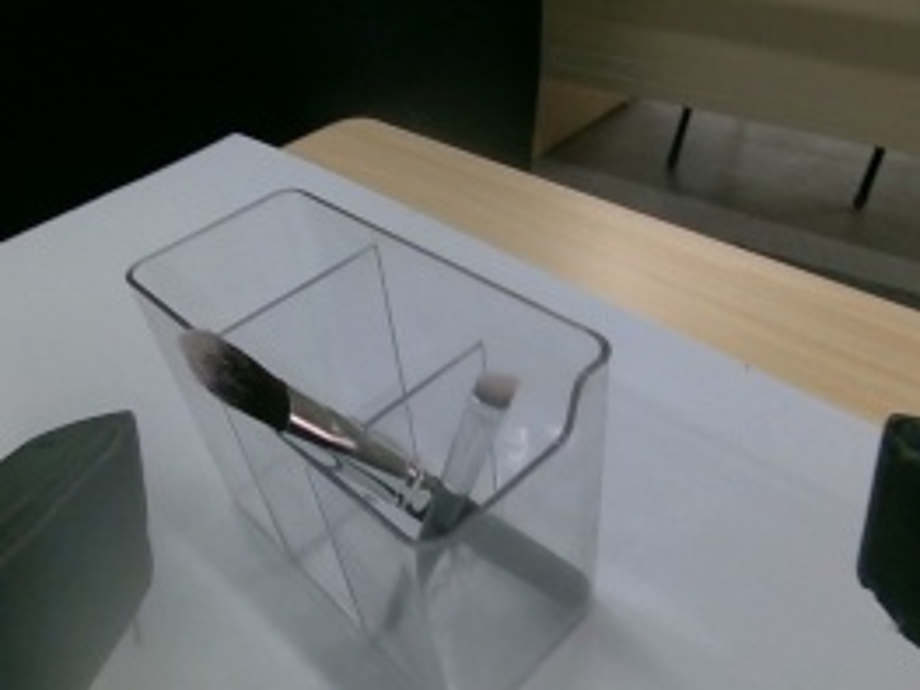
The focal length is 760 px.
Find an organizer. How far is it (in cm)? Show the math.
Position in the image: (379, 327)
Edges: (217, 224), (590, 598)
Apparent size = √((590 - 217)² + (598 - 224)²) = 528 px
Actual size ≈ 15.5 cm
Depth = focal length × actual size / apparent size = 760 × 15.5 / 528 = 22.3 cm
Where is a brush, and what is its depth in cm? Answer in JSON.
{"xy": [229, 373], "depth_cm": 14.9}
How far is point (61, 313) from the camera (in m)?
0.39
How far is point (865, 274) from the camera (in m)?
1.37
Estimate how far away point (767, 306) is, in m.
0.36
